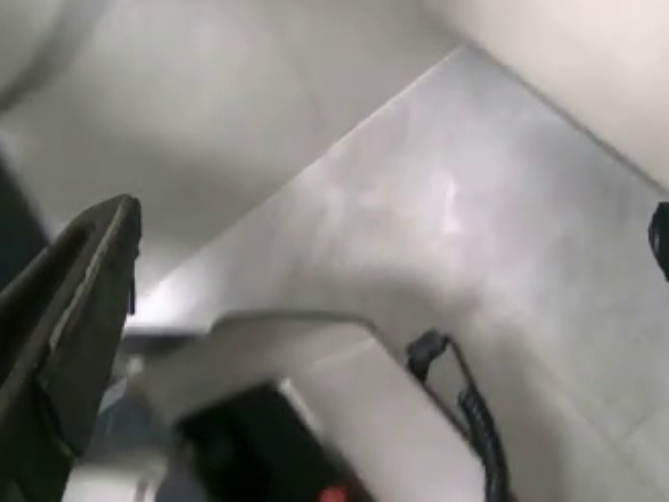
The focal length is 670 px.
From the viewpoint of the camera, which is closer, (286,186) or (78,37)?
(78,37)

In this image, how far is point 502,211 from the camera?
89.5 cm

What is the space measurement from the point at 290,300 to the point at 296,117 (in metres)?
0.26

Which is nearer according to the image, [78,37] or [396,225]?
[78,37]

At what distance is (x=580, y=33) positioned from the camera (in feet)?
2.02

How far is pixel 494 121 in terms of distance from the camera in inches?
36.47

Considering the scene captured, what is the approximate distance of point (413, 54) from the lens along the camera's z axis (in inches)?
36.58

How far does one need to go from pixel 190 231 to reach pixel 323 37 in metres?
0.33

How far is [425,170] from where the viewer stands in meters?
0.95

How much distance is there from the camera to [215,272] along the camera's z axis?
1.01 metres

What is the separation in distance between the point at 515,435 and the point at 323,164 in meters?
0.48

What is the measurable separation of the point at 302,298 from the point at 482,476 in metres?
0.33

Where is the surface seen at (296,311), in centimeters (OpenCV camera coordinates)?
(-5.1, 8.3, 92.5)

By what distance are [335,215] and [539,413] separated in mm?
390

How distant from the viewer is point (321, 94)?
2.910ft

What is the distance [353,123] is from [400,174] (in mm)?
102

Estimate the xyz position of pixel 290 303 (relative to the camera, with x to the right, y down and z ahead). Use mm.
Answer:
(-60, 73, 943)

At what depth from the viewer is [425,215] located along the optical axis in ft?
3.03

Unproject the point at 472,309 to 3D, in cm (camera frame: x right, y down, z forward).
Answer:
(17.8, 7.5, 85.3)

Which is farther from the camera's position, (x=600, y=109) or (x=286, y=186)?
(x=286, y=186)

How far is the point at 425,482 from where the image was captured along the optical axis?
0.80 meters
